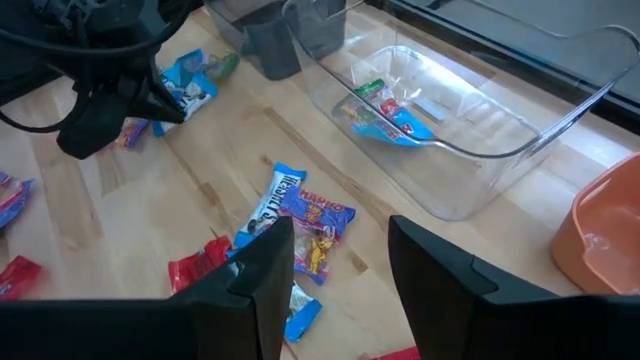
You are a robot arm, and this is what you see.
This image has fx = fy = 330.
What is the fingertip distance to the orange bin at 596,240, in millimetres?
The orange bin at 596,240 is 245 mm away.

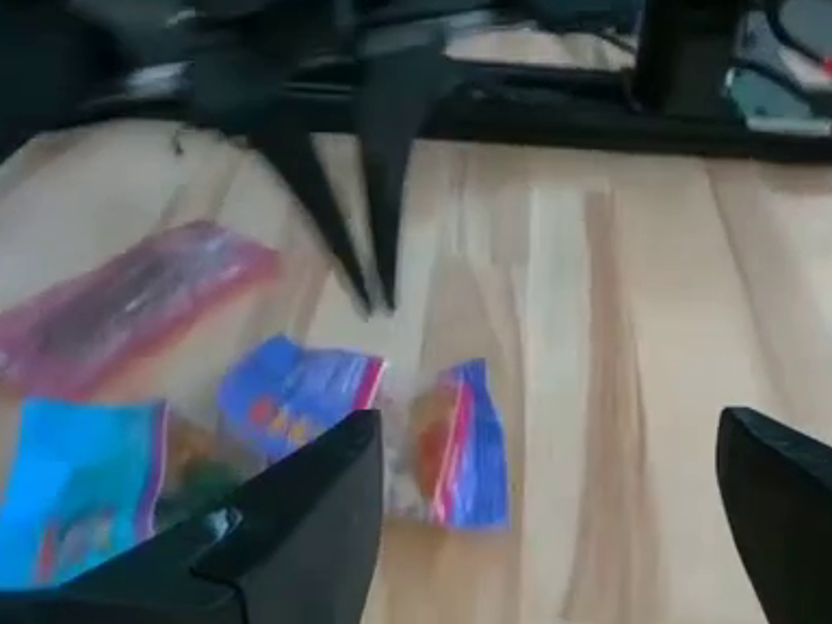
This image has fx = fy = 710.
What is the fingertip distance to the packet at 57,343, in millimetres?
The packet at 57,343 is 231 mm away.

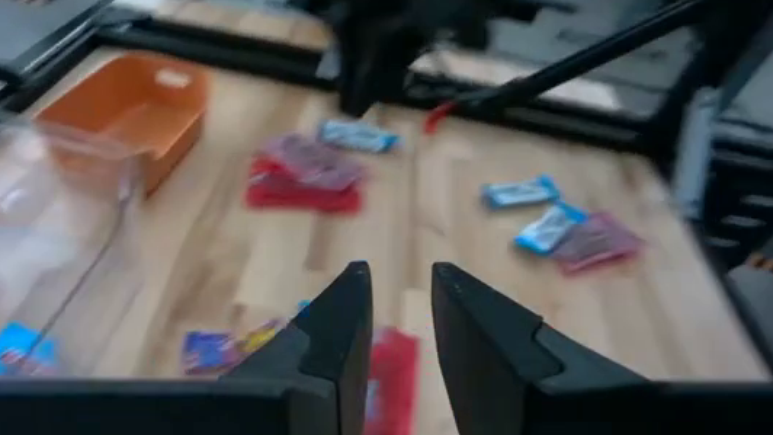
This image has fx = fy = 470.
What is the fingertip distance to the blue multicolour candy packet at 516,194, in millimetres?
The blue multicolour candy packet at 516,194 is 423 mm away.

